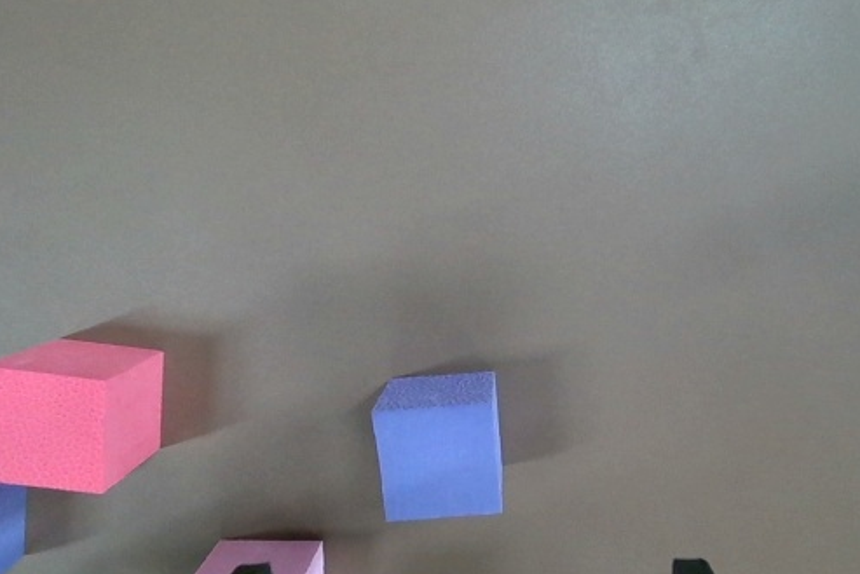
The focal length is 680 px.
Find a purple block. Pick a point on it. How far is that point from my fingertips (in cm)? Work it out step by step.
Where the fingertips would meet: at (474, 573), depth ≈ 16.4 cm
Purple block: at (435, 424), depth ≈ 33.4 cm
Ahead = object depth - fingertip depth = 33.4 - 16.4 = 17.0 cm
Right of the fingertips ≈ -3.0 cm
Down from the fingertips ≈ -1.2 cm
Straight-line distance = √(ahead² + right² + down²) = √(17.0² + (-3.0)² + (-1.2)²) = 17.3 cm
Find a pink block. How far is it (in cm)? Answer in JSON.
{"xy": [70, 410], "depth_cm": 32.6}
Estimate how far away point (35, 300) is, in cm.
37.6
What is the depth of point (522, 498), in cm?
40.7
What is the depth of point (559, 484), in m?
0.41
